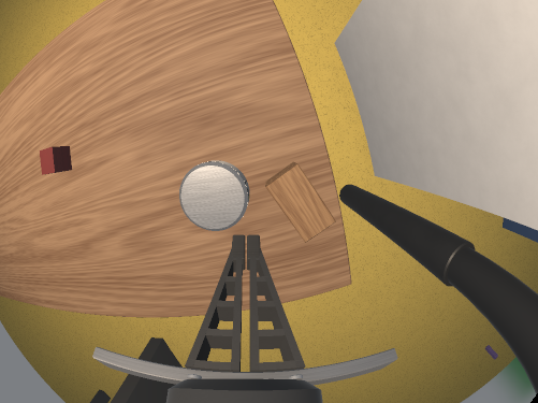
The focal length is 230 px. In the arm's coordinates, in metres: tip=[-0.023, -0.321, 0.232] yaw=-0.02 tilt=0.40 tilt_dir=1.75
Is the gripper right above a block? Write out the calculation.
Block: at (300, 201)
Where the gripper would land: (256, 191)
Offset right in the picture: about 0.050 m
Offset up in the picture: about -0.001 m
Picture right, in the arm's axes = (cos(yaw), sin(yaw)) = (cos(-0.02), sin(-0.02)) = (1.000, -0.020)
Picture up, in the arm's axes = (-sin(yaw), cos(yaw)) = (0.020, 1.000)
Move = offset right * picture right + offset up * picture up = 0.050 * (1.000, -0.020) + (-0.001) * (0.020, 1.000) = (0.050, -0.002) m
Target = tip + move = (-0.023, -0.321) + (0.050, -0.002) = (0.027, -0.323) m
Distance to move = sqrt(0.050^2 + (-0.002)^2) = 0.050 m
Lined up (within 0.02 m)? 0.050 >= 0.02, so no
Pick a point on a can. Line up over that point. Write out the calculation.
Can: at (214, 195)
Where the gripper would land: (256, 191)
Offset right in the picture: about -0.048 m
Offset up in the picture: about 0.003 m
Picture right, in the arm's axes = (cos(yaw), sin(yaw)) = (cos(-0.02), sin(-0.02)) = (1.000, -0.020)
Picture up, in the arm's axes = (-sin(yaw), cos(yaw)) = (0.020, 1.000)
Move = offset right * picture right + offset up * picture up = -0.048 * (1.000, -0.020) + 0.003 * (0.020, 1.000) = (-0.048, 0.004) m
Target = tip + move = (-0.023, -0.321) + (-0.048, 0.004) = (-0.071, -0.317) m
Distance to move = sqrt((-0.048)^2 + 0.004^2) = 0.048 m
Lined up before the move (within 0.02 m)? 0.048 >= 0.02, so no
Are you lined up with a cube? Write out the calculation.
Cube: at (55, 159)
Where the gripper would land: (256, 191)
Offset right in the picture: about -0.318 m
Offset up in the picture: about 0.050 m
Picture right, in the arm's axes = (cos(yaw), sin(yaw)) = (cos(-0.02), sin(-0.02)) = (1.000, -0.020)
Picture up, in the arm's axes = (-sin(yaw), cos(yaw)) = (0.020, 1.000)
Move = offset right * picture right + offset up * picture up = -0.318 * (1.000, -0.020) + 0.050 * (0.020, 1.000) = (-0.317, 0.056) m
Target = tip + move = (-0.023, -0.321) + (-0.317, 0.056) = (-0.340, -0.265) m
Distance to move = sqrt((-0.317)^2 + 0.056^2) = 0.322 m
Lined up (within 0.02 m)? 0.322 >= 0.02, so no
